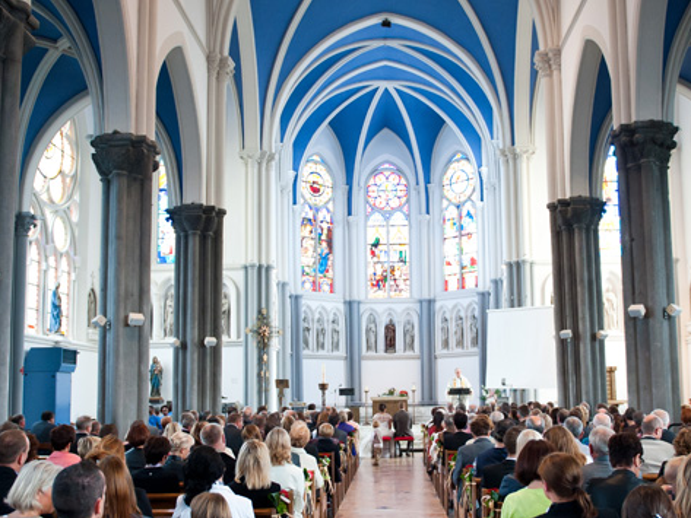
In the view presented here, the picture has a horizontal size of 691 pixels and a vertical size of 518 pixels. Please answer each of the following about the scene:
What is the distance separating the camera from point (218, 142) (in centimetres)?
1946

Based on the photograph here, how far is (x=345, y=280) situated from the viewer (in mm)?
39598

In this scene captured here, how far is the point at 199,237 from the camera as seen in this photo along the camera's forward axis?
18543 millimetres

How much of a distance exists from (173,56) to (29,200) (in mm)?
7307

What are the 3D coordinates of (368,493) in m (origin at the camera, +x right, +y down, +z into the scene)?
(0.39, 3.91, 13.49)

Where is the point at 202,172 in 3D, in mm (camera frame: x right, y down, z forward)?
(-3189, -1917, 18618)

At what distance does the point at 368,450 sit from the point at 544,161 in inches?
465

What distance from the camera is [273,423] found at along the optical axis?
39.9 feet

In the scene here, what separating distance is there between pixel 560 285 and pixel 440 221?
2069cm

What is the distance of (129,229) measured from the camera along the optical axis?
13948 mm

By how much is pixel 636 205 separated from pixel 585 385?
17.5 ft

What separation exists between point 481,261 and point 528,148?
1022 centimetres

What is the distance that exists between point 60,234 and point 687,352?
20.2 m

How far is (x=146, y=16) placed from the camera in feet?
48.0

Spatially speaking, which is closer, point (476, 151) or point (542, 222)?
point (542, 222)

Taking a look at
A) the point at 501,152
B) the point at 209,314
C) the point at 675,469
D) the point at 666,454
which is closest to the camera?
the point at 675,469

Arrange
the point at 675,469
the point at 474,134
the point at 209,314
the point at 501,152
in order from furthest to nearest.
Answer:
the point at 474,134 > the point at 501,152 > the point at 209,314 > the point at 675,469

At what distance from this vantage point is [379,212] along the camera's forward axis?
4036cm

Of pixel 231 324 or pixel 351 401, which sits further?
pixel 351 401

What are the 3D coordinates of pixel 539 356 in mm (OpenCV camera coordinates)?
(4709, 2371, 19588)

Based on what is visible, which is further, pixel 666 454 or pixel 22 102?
pixel 22 102

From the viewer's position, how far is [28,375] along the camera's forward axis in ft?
51.4

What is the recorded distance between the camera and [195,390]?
17817 millimetres
